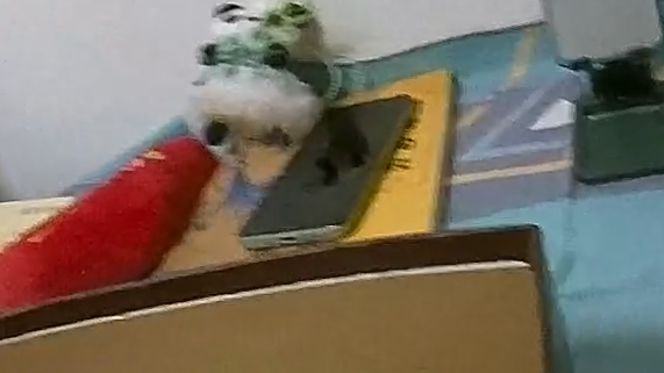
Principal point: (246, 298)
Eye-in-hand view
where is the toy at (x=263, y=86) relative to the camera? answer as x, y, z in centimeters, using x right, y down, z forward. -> (0.0, -12.2, 61.0)
